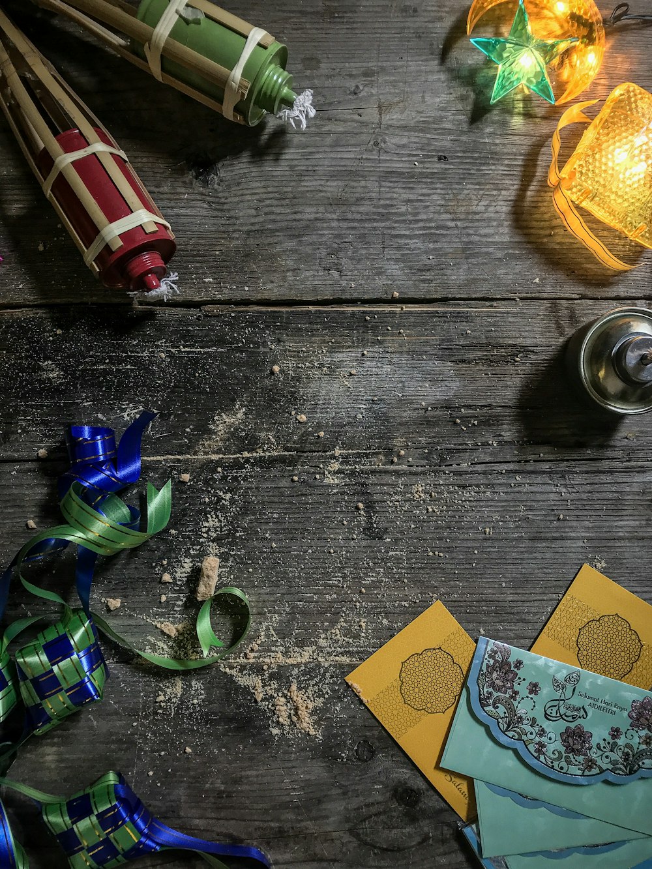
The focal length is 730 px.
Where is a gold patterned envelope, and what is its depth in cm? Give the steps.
Pixel: (421, 693)
Edge pixels: (412, 622), (464, 819)
Size in pixels = √((464 - 412)² + (819 - 622)²) = 204 px
True size ≈ 14.0 cm
Distance from the camera = focal length · true size / size in pixels = 730 · 14.0 / 204 = 50.1 cm
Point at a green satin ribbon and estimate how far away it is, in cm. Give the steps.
Pixel: (111, 543)
Edge pixels: (61, 510), (229, 652)
Size in pixels = √((229 - 61)² + (652 - 510)²) = 220 px
True size ≈ 14.5 cm
Distance from the camera = focal length · true size / size in pixels = 730 · 14.5 / 220 = 48.1 cm
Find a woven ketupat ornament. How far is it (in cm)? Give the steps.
Pixel: (61, 672)
Edge pixels: (33, 733), (85, 615)
Size in pixels = √((85 - 33)² + (733 - 615)²) = 129 px
True size ≈ 8.3 cm
Distance from the camera = focal length · true size / size in pixels = 730 · 8.3 / 129 = 47.0 cm
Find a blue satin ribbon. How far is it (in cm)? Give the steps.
Pixel: (104, 458)
Edge pixels: (59, 492), (156, 416)
Size in pixels = √((156 - 59)² + (492 - 416)²) = 123 px
True size ≈ 8.2 cm
Distance from the camera = focal length · true size / size in pixels = 730 · 8.2 / 123 = 48.7 cm
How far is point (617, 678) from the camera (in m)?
0.513
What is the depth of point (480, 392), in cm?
52.4
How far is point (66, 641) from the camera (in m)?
0.471
